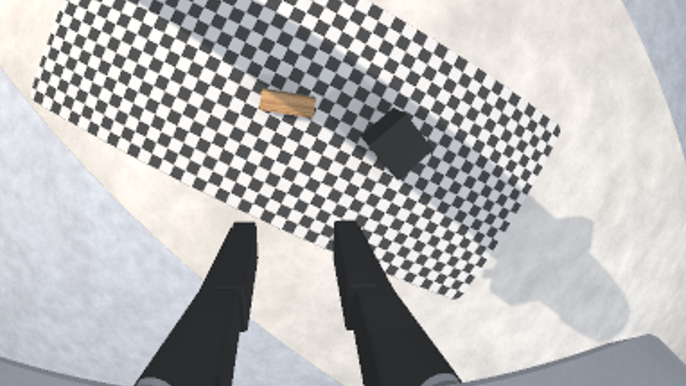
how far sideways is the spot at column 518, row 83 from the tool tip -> 260 mm right.
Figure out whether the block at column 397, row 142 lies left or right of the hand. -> Right.
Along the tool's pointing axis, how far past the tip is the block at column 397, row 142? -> 258 mm.
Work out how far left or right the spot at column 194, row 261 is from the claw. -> 117 mm left.
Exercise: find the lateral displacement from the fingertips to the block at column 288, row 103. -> 5 mm left.
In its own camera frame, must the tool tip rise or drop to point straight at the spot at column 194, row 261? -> Down.
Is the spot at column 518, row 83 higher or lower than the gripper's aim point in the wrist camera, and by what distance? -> 17 mm up.
